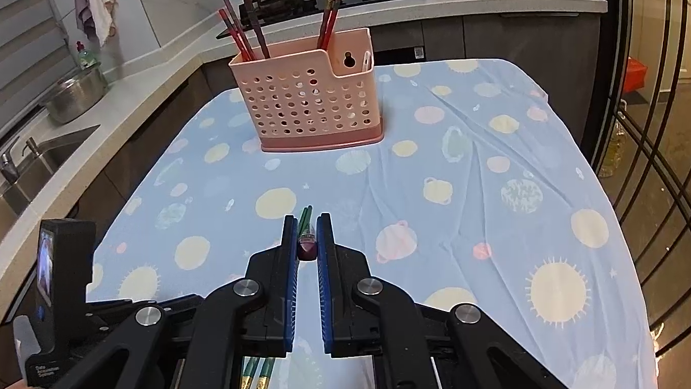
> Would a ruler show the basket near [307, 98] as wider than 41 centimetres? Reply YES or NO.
NO
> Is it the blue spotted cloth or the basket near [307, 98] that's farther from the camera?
The basket
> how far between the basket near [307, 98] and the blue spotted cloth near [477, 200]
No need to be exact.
24 centimetres
